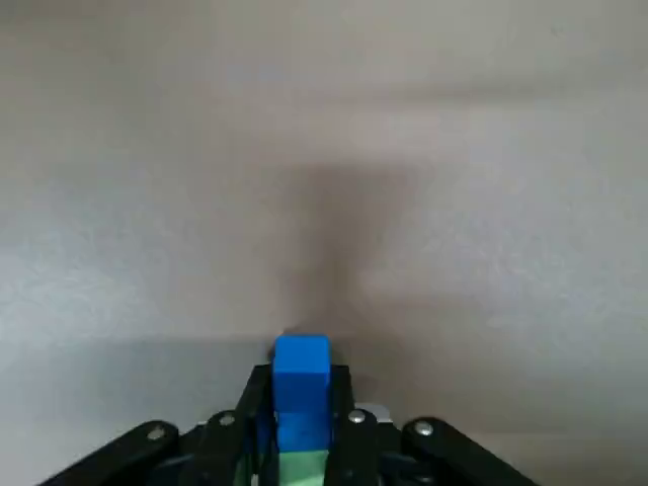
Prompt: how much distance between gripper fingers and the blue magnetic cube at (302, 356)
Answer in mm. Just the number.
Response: 23

